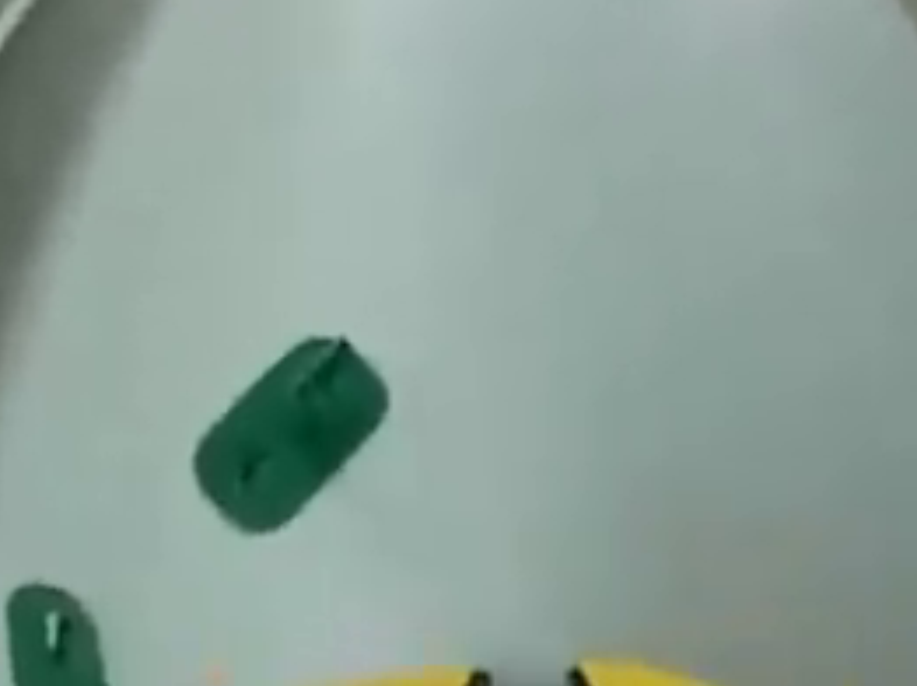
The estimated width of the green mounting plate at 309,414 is 0.9 inches.
